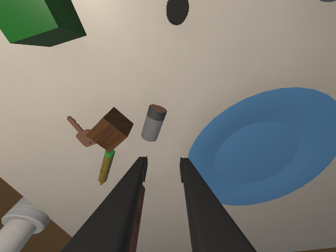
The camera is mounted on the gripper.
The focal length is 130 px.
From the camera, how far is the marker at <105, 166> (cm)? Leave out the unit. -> 22.5
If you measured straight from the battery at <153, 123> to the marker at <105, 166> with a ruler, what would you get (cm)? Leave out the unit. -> 12.7
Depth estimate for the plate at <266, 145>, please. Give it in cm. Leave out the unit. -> 22.6
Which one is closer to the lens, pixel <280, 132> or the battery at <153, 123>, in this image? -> battery at <153, 123>
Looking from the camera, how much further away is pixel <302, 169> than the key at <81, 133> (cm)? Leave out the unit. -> 4.0
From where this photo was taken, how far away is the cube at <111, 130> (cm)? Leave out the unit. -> 16.5
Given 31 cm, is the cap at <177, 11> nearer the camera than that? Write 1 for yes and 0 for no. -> 1
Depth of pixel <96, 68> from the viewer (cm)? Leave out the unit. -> 16.5
